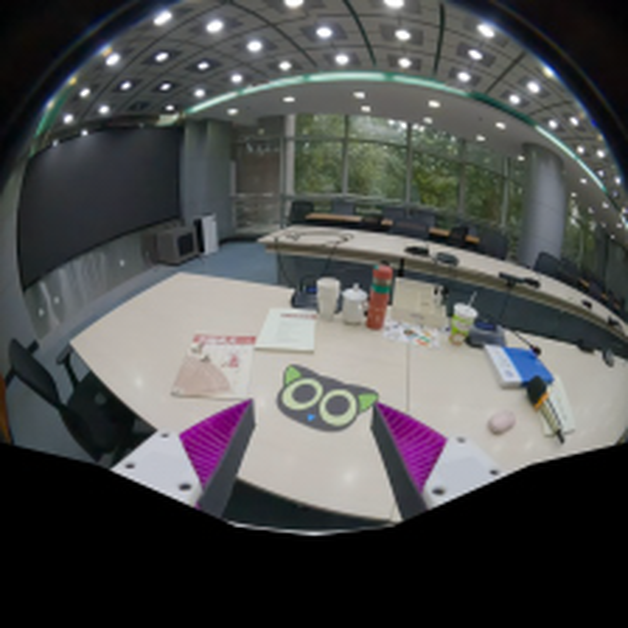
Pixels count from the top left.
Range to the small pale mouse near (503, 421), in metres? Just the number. 0.42
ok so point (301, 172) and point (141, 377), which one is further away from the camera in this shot point (301, 172)
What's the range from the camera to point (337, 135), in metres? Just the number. 4.18
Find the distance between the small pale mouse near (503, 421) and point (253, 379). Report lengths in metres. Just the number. 0.67
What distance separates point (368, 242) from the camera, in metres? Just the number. 2.11
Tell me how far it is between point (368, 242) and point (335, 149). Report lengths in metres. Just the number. 3.62
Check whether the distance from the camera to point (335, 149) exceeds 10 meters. no
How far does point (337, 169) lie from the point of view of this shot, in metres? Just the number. 4.56
